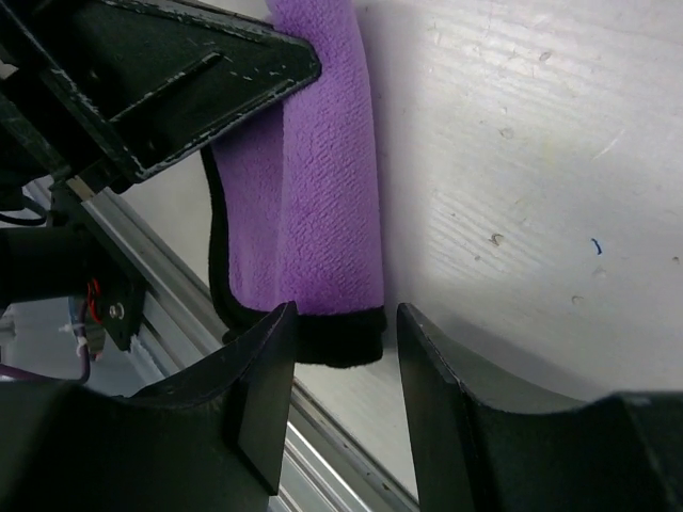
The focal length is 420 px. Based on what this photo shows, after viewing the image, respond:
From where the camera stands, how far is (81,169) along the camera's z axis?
0.16m

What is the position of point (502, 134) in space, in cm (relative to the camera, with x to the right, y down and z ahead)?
(5.1, -4.3, 14.1)

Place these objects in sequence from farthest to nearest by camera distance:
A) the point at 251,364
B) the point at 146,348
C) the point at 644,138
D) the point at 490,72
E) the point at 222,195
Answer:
the point at 146,348, the point at 222,195, the point at 490,72, the point at 644,138, the point at 251,364

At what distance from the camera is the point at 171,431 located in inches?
1.87

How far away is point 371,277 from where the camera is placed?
165mm

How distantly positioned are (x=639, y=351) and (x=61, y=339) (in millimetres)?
585

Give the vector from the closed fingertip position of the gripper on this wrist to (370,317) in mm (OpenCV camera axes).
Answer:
(10, 4, 17)

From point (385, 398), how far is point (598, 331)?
0.301 ft

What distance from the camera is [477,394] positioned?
71 millimetres

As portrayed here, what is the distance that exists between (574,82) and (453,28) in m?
0.05

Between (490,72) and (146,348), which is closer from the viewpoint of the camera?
(490,72)

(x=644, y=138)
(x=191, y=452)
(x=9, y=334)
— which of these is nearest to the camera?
(x=191, y=452)

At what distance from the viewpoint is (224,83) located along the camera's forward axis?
0.506ft

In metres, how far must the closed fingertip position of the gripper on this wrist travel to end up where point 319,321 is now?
0.02

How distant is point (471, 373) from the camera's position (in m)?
0.08

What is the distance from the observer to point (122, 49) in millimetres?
148

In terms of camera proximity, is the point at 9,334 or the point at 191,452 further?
the point at 9,334

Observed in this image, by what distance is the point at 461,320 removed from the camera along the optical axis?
157 mm

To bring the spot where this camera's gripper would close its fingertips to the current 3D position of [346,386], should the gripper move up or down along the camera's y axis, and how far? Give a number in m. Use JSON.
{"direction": "down", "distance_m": 0.041}

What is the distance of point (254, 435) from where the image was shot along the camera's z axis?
87 mm

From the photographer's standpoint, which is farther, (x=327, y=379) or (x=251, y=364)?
(x=327, y=379)

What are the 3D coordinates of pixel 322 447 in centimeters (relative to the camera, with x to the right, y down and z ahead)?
(-1.4, 9.4, 21.4)

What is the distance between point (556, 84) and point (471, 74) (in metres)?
0.03

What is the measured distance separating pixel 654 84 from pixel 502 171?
0.05 meters

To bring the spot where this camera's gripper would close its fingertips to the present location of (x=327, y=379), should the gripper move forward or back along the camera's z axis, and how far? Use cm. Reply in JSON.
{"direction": "forward", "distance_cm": 5.9}

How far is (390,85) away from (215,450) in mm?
149

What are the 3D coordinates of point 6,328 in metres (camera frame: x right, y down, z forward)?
(-0.504, 0.096, 0.609)
